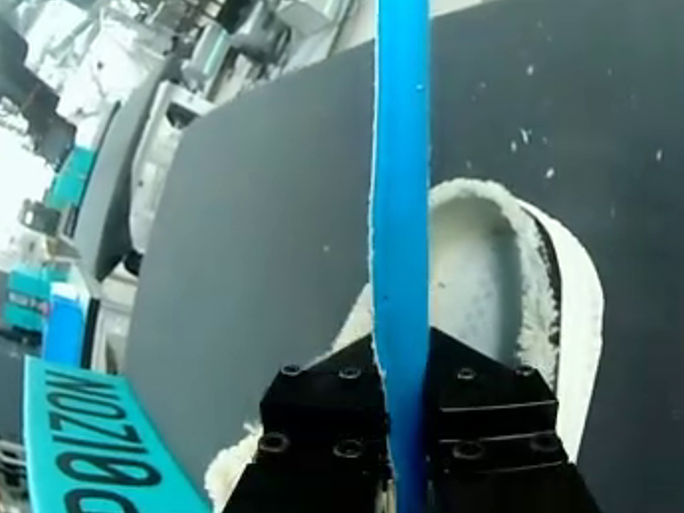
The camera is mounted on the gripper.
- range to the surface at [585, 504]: 0.054 m
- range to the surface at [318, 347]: 0.247 m
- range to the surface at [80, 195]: 2.310 m
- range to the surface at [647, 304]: 0.121 m
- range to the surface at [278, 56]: 2.003 m
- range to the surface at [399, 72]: 0.078 m
